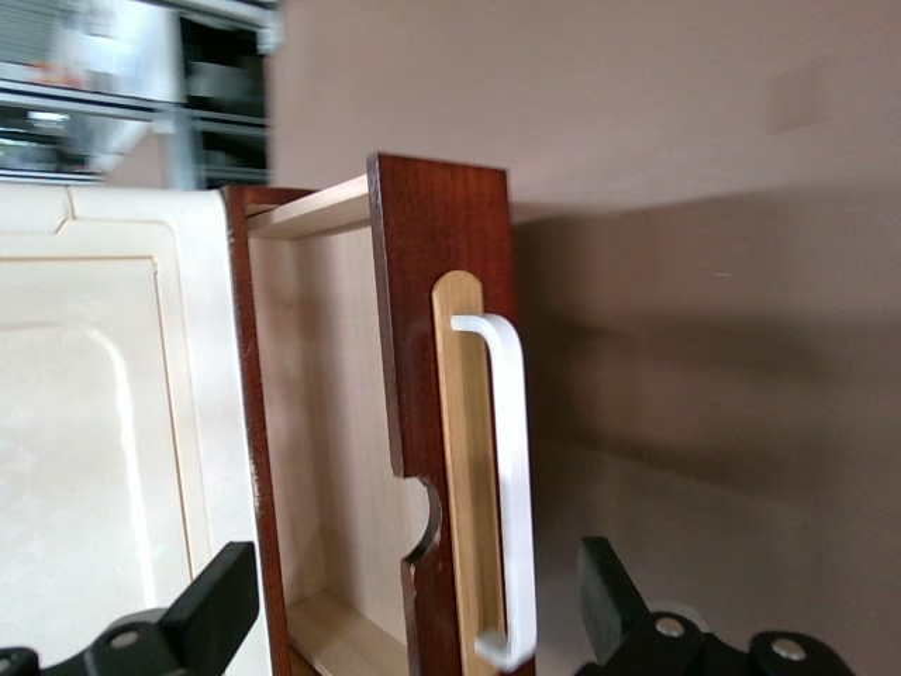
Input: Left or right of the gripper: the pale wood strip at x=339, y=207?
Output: Left.
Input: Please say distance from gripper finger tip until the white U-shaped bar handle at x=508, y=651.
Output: 13.3 cm.
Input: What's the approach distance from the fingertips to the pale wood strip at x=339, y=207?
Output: 15.2 cm.
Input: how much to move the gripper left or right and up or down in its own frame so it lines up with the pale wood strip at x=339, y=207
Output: Left 4.9 cm; up 10.4 cm.
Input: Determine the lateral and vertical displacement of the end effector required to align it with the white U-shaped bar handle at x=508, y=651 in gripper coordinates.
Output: Right 3.8 cm; down 10.4 cm.
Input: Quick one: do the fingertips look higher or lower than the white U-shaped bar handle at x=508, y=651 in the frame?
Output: Higher.
